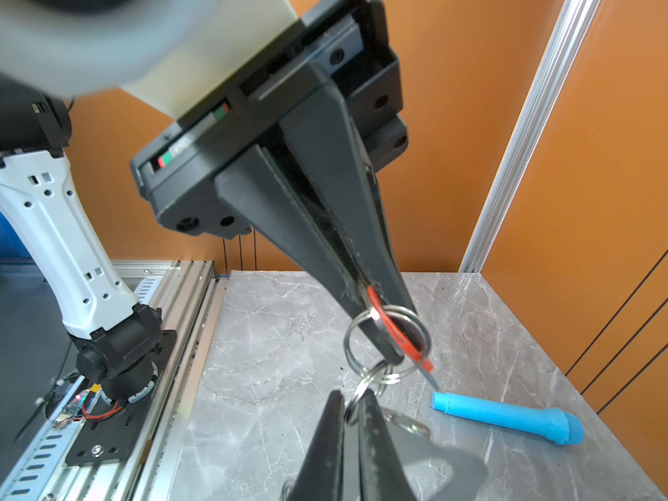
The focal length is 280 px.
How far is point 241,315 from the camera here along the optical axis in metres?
0.600

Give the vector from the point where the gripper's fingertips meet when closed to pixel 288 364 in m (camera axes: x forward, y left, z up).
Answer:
(0.425, 0.085, -0.144)

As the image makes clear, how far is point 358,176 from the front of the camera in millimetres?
83

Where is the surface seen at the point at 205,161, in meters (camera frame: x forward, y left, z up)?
(0.090, 0.040, 0.026)

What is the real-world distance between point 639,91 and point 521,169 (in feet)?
0.797

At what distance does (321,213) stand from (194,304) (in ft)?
2.000

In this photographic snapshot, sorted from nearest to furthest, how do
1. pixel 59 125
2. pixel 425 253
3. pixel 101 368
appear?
pixel 59 125 < pixel 101 368 < pixel 425 253

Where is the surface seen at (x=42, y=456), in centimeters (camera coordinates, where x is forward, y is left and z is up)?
(38.5, 36.5, -24.3)

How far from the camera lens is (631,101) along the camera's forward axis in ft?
1.450

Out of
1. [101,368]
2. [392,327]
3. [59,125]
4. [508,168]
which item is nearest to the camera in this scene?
[392,327]

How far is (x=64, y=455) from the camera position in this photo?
388 mm

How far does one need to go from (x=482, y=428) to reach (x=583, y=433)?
0.512 feet

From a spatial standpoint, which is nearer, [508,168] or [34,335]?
[34,335]

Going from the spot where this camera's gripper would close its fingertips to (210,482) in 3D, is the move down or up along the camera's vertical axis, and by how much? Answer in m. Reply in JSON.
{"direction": "down", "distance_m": 0.229}

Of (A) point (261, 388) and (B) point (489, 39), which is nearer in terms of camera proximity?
(A) point (261, 388)

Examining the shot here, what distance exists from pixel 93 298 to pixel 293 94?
15.57 inches

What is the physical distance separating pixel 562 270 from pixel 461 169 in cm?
30.3

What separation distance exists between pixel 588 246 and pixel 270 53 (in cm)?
66.5

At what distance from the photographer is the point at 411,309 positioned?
0.089 metres

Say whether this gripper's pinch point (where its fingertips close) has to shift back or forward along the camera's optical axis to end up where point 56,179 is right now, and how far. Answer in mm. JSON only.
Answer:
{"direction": "forward", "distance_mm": 214}

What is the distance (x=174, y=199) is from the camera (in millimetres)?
92

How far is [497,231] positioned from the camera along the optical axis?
2.450 feet

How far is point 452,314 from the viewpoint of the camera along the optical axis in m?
0.667

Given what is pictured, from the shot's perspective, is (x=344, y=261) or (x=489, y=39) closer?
(x=344, y=261)

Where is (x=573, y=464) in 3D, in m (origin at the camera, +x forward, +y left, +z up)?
(0.427, -0.377, -0.313)

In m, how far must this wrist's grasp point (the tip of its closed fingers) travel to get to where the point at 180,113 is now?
0.107

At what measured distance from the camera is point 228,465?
393mm
